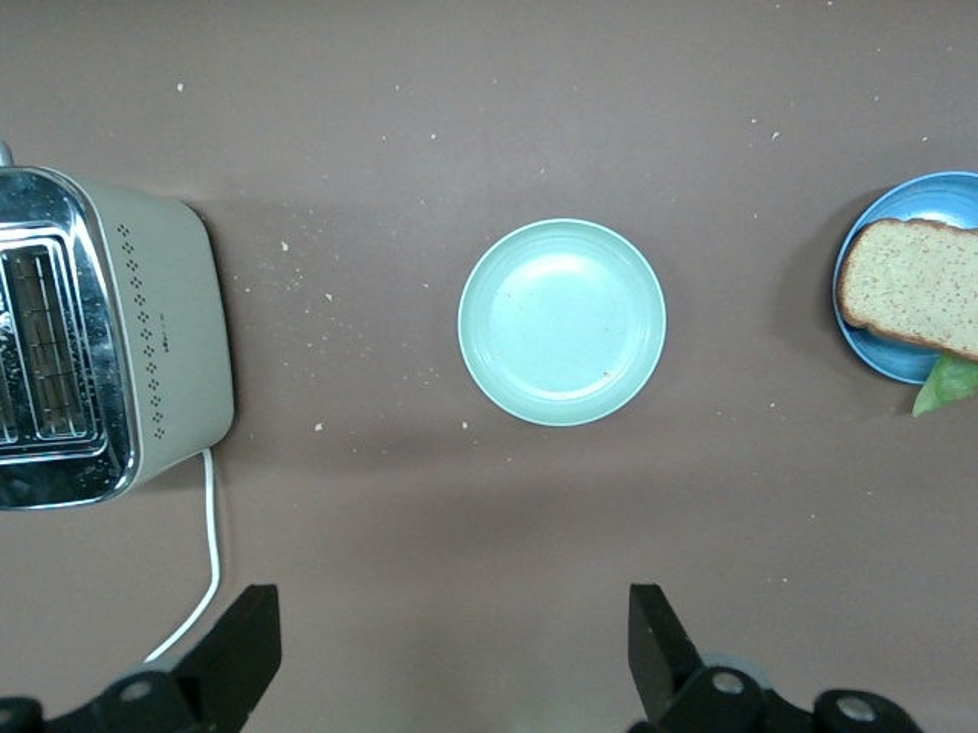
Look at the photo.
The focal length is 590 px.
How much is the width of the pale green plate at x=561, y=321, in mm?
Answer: About 200 mm.
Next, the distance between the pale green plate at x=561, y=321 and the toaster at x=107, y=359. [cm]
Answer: About 38.2 cm.
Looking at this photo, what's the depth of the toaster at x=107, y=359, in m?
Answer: About 0.422 m.
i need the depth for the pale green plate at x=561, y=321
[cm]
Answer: About 58.2 cm.
